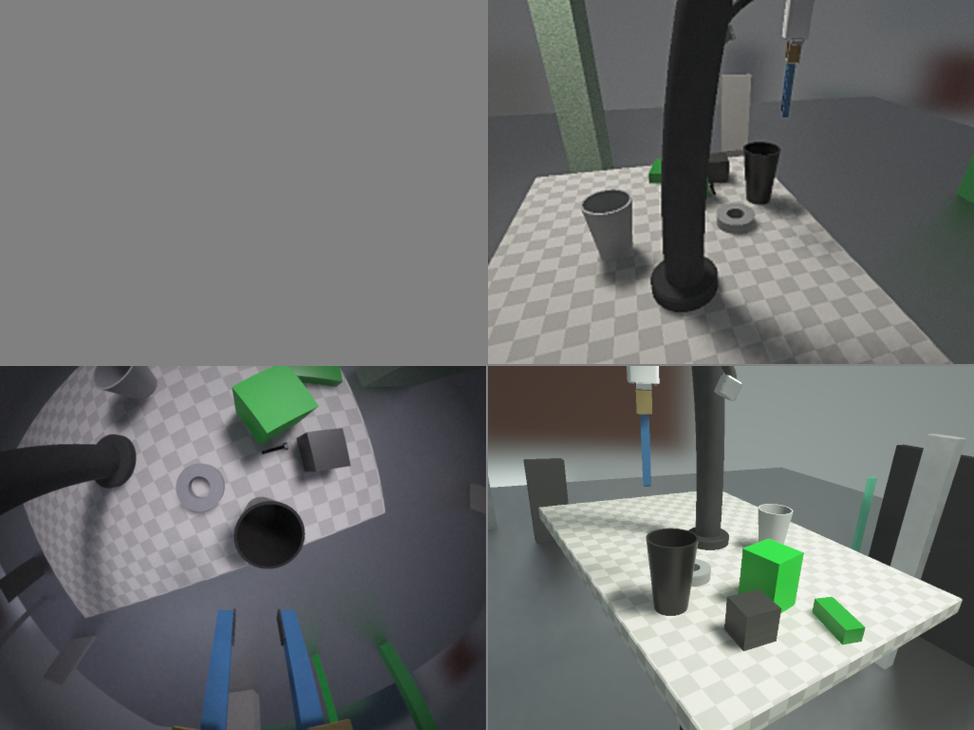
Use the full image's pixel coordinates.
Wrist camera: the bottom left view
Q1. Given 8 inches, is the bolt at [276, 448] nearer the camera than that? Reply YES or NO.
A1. NO

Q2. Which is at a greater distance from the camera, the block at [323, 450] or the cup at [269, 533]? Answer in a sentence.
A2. The cup is deeper.

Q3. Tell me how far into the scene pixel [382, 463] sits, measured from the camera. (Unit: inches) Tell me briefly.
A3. Roughly 42.3 inches from the viewpoint.

